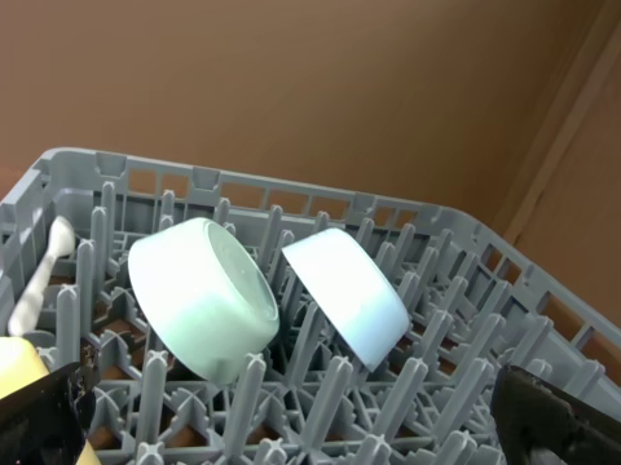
**If I'm looking through this camera, how far away is the point at (x=593, y=252)?**
The point at (x=593, y=252) sits about 60.7 centimetres away.

**Let me know the depth of the point at (x=334, y=62).**
Roughly 57.2 centimetres.

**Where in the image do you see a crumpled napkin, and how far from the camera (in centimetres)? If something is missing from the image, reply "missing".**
missing

**Give the pixel coordinates of the white spoon. If something is missing from the image, reply "missing".**
(x=43, y=277)

